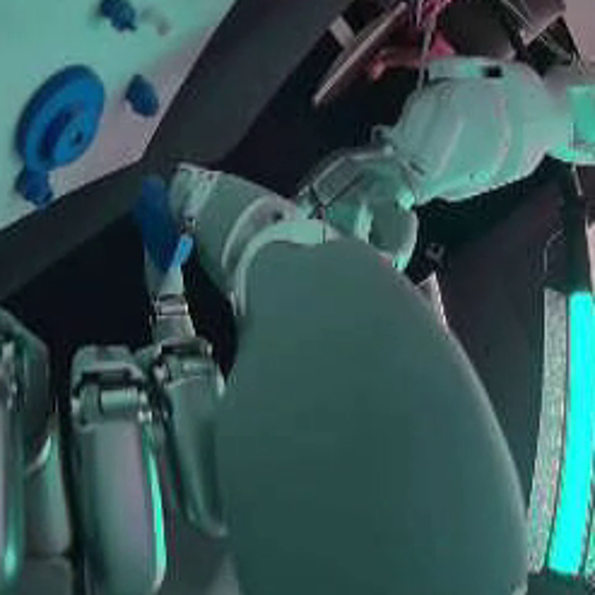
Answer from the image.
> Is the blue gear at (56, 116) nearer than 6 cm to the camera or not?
no
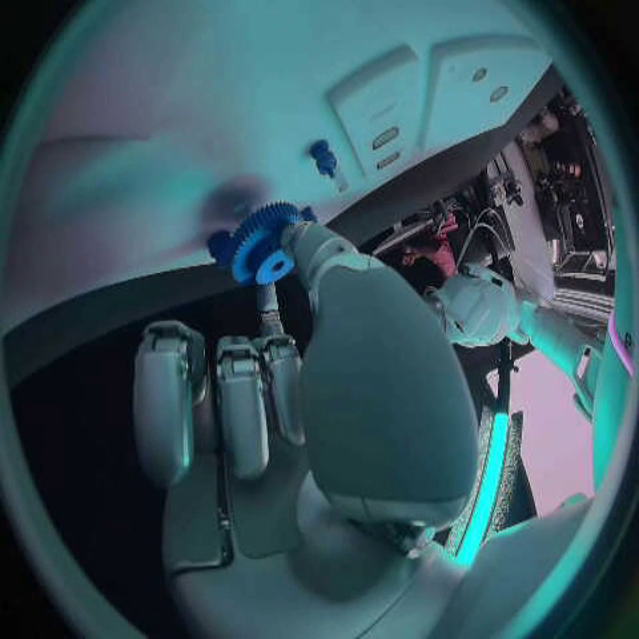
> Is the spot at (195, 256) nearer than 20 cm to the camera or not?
yes
